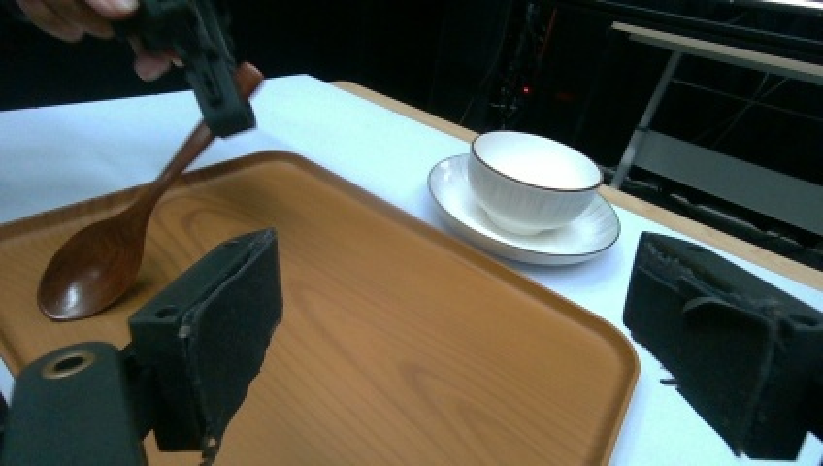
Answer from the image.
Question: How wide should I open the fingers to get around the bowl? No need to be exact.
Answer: My estimate is 10 cm.

